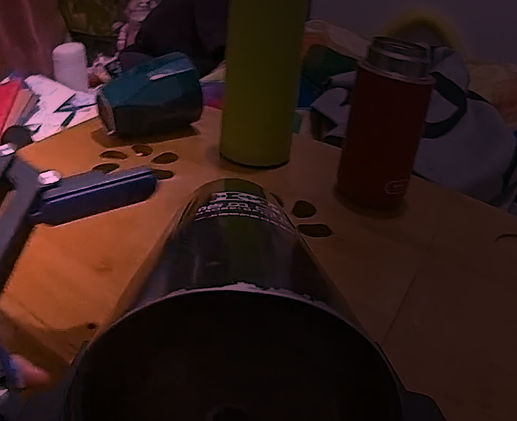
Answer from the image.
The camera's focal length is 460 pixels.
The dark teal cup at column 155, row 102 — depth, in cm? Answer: 40.7 cm
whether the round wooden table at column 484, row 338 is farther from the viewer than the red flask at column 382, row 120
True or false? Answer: False
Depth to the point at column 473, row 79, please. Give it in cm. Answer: 96.2 cm
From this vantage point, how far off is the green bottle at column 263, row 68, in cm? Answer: 35.7 cm
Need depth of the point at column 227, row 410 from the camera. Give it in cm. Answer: 9.8 cm
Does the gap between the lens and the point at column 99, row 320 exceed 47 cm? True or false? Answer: False
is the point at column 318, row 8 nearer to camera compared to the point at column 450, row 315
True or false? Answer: False
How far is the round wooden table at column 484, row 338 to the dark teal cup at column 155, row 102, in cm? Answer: 32.9 cm
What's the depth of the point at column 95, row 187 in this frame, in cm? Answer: 18.4 cm
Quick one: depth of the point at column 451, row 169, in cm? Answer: 53.2 cm
